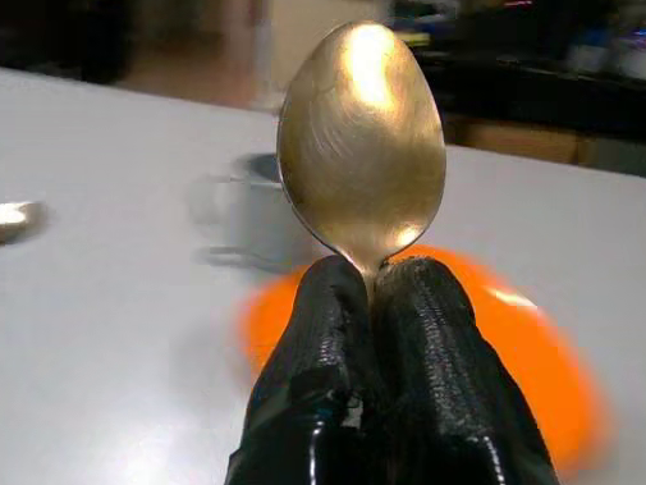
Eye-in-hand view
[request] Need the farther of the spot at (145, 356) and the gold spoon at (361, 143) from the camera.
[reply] The spot at (145, 356).
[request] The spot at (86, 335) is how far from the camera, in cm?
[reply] About 34.6 centimeters.
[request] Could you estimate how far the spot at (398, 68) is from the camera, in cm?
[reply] About 11.7 centimeters.
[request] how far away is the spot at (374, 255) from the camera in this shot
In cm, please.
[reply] About 11.3 centimeters.
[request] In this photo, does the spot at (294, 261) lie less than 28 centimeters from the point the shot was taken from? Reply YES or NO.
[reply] NO.
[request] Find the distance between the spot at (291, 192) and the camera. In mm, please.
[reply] About 115 millimeters.
